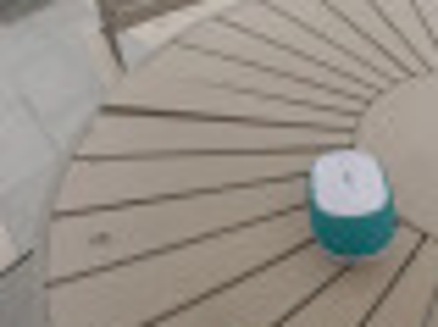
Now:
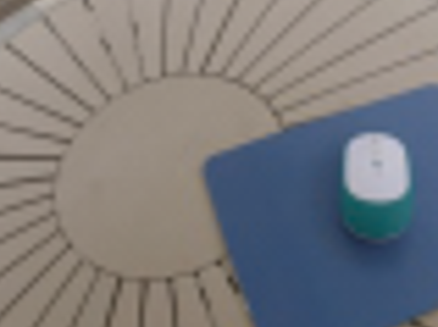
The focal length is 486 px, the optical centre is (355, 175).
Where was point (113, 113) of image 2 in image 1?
[403, 95]
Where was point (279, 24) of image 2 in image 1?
out of view
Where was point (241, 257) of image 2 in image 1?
out of view
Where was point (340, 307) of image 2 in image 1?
out of view
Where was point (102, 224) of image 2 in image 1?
out of view
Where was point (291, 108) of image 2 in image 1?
out of view
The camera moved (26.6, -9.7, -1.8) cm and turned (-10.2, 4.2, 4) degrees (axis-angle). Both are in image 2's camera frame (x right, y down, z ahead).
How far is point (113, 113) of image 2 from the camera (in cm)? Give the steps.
Same point in image 1: (403, 95)
Lens distortion: too large to triangulate
Depth by eye ≈ 47.0 cm
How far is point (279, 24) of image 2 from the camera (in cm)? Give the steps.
Same point in image 1: out of view, so can't triangulate
Depth by eye ≈ 55.4 cm
